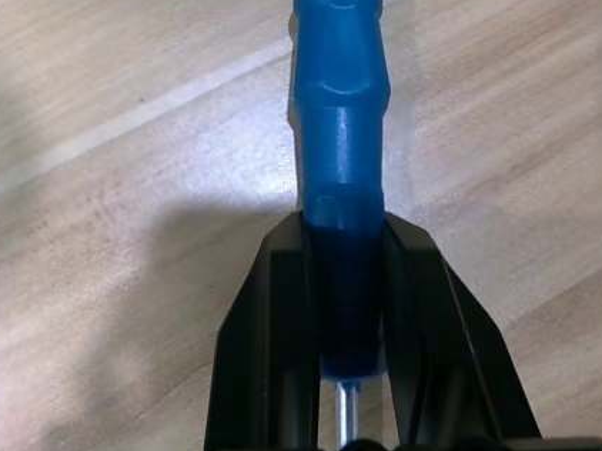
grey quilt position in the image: no grey quilt in this image
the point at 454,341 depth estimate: 9 cm
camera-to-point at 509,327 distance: 15 cm
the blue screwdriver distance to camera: 13 cm
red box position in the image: not in this picture
